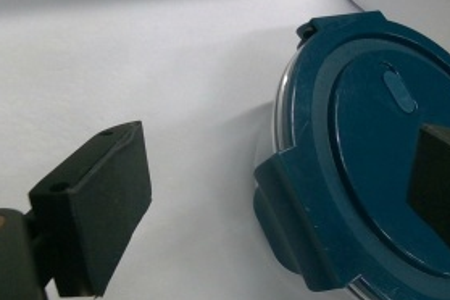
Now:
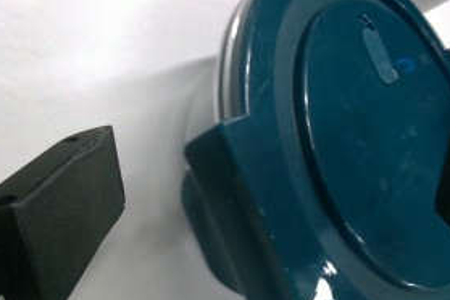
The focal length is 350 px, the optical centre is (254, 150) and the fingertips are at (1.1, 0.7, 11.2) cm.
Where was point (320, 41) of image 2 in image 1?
[347, 86]
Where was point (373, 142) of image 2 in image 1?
[395, 160]
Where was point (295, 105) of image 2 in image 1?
[330, 136]
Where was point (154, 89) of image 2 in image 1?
[228, 131]
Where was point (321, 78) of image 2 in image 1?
[349, 114]
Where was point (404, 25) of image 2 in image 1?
[425, 62]
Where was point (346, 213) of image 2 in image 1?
[372, 211]
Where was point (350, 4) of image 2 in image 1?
[372, 54]
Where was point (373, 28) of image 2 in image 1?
[394, 70]
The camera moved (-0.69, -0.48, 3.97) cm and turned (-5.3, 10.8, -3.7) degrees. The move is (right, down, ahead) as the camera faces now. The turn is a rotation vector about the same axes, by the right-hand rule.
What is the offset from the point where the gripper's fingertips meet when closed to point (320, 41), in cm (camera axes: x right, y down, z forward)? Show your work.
Same point in image 1: (347, 86)
Lens distortion: small
Corrected for the turn = (347, 86) rotated by (5.3, -10.8, 3.7) degrees = (285, 58)
Shift in x = 285 - 320 = -35 px
Pixels from centre = 285 - 254 = 31 px
Depth = (focal length × move right - pixels from centre × move ahead) / shift = (350 × (-0.69) - 31 × 3.97) / (-35) = (-241.5 - 123.07) / (-35) = -364.57 / (-35) = 10.4 cm
Right of the camera = (x - centre x) × depth / focal length = (320 - 254) × 10.4 / 350 = 2.0 cm
Down from the camera = (y - centre y) × depth / focal length = (41 - 150) × 10.4 / 350 = -3.2 cm
From the fingertips = (right, down, depth) - fingertips = (2.0, -3.2, 10.4) - (1.1, 0.7, 11.2) = (0.9, -3.9, -0.8) cm
Would the fingertips close on that exact spot? no
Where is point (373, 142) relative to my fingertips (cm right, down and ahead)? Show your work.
Same point in image 1: (395, 160)
Lens distortion: small
Corrected for the turn = (395, 160) rotated by (5.3, -10.8, 3.7) degrees = (323, 134)
Shift in x = 323 - 373 = -50 px
Pixels from centre = 323 - 254 = 69 px
Depth = (focal length × move right - pixels from centre × move ahead) / shift = (350 × (-0.69) - 69 × 3.97) / (-50) = (-241.5 - 273.93) / (-50) = -515.43 / (-50) = 10.3 cm
Right of the camera = (x - centre x) × depth / focal length = (373 - 254) × 10.3 / 350 = 3.5 cm
Down from the camera = (y - centre y) × depth / focal length = (142 - 150) × 10.3 / 350 = -0.2 cm
From the fingertips = (right, down, depth) - fingertips = (3.5, -0.2, 10.3) - (1.1, 0.7, 11.2) = (2.4, -0.9, -0.9) cm
Would the fingertips close on that exact spot? maybe
